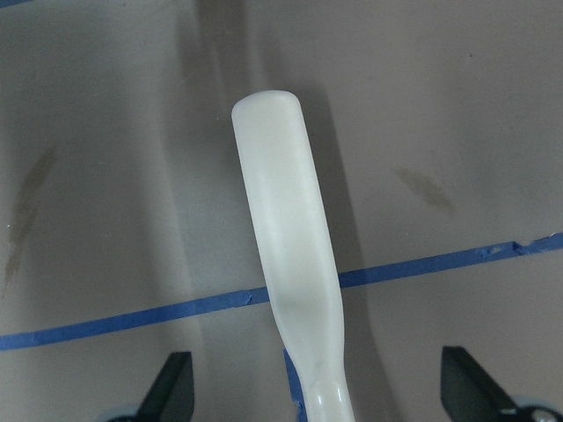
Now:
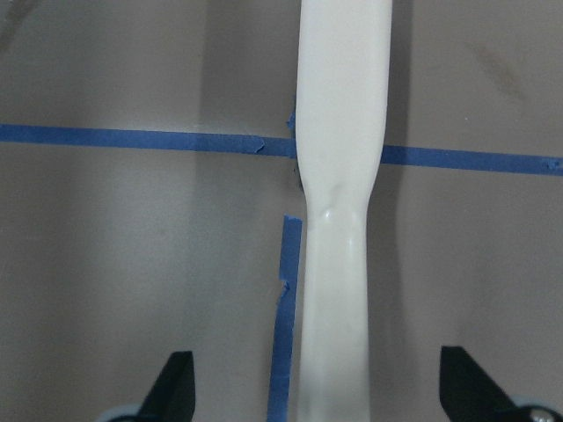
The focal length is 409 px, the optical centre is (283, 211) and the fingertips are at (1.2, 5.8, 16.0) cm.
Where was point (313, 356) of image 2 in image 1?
out of view
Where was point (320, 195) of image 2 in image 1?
[307, 372]
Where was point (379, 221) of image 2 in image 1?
[357, 335]
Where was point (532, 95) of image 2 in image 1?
[455, 199]
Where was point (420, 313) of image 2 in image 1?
[410, 403]
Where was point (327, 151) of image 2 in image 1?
[304, 335]
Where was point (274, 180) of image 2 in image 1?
[267, 323]
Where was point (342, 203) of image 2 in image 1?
[325, 379]
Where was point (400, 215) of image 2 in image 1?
[374, 328]
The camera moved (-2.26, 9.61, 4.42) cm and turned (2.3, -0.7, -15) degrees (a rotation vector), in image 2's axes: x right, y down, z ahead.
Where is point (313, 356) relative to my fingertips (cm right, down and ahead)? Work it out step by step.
Same point in image 1: out of view, so can't triangulate
Depth ≈ 16.5 cm
Right of the camera = (x - centre x) · depth / focal length = (313 - 283) · 16.5 / 409 = 1.2 cm
Down from the camera = (y - centre y) · depth / focal length = (356 - 211) · 16.5 / 409 = 5.8 cm
From the fingertips = (right, down, depth) - fingertips = (1.2, 5.8, 16.5) - (1.2, 5.8, 16.0) = (0.0, 0.0, 0.5) cm
Between the fingers? yes
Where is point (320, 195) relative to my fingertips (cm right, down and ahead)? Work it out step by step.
Same point in image 1: (307, 372)
Lens distortion: small
Corrected for the turn = (307, 372) rotated by (-2.3, 0.7, 15) degrees = (267, 393)
Shift in y = 393 - 195 = 198 px
Pixels from centre = 393 - 211 = 182 px
Depth = (focal length · move down - pixels from centre · move ahead) / shift = (409 · 9.61 - 182 · 4.42) / 198 = (3930.49 - 804.44) / 198 = 3126.05 / 198 = 15.8 cm
Right of the camera = (x - centre x) · depth / focal length = (320 - 283) · 15.8 / 409 = 1.4 cm
Down from the camera = (y - centre y) · depth / focal length = (195 - 211) · 15.8 / 409 = -0.6 cm
From the fingertips = (right, down, depth) - fingertips = (1.4, -0.6, 15.8) - (1.2, 5.8, 16.0) = (0.2, -6.4, -0.2) cm
Between the fingers? no
